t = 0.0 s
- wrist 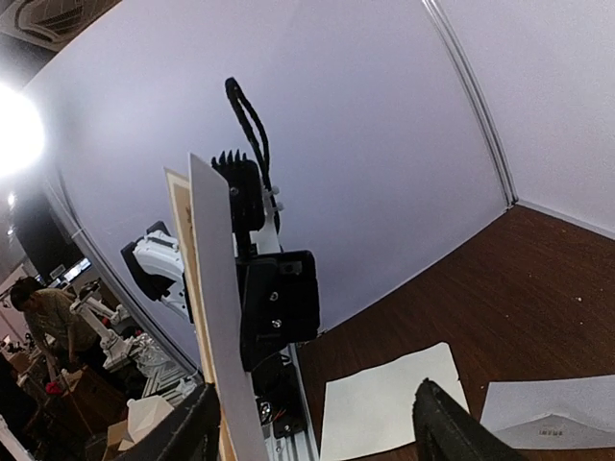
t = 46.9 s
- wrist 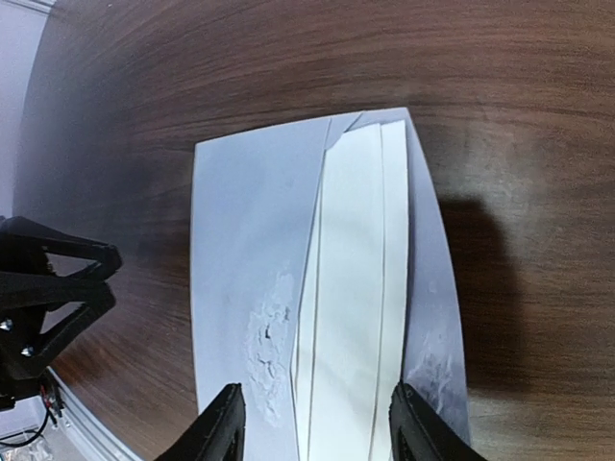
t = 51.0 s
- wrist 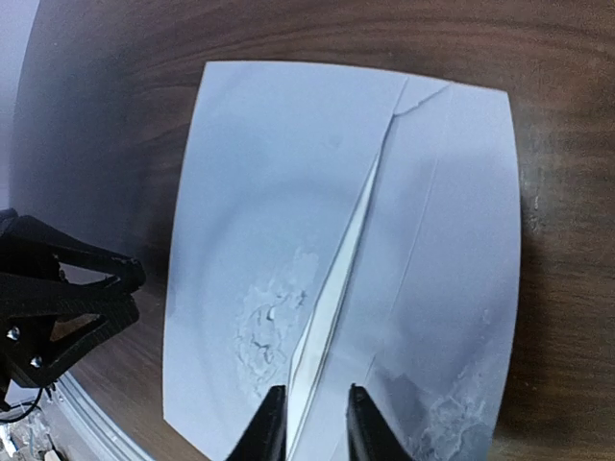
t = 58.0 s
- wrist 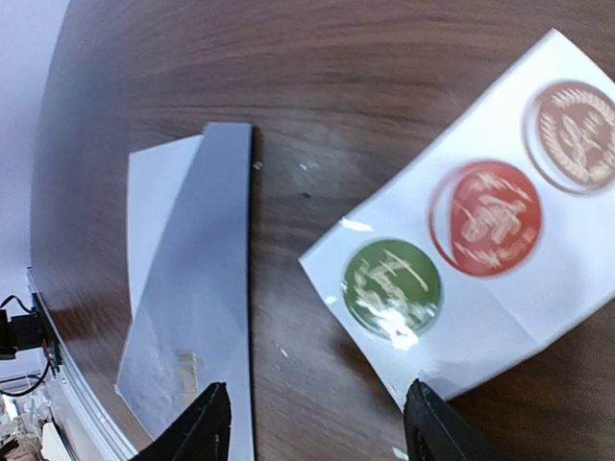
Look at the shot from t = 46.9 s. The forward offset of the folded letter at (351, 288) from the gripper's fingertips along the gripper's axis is two inches.
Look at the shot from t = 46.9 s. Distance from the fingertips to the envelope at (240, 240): four inches.
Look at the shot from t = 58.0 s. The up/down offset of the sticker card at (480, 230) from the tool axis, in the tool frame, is two inches up.
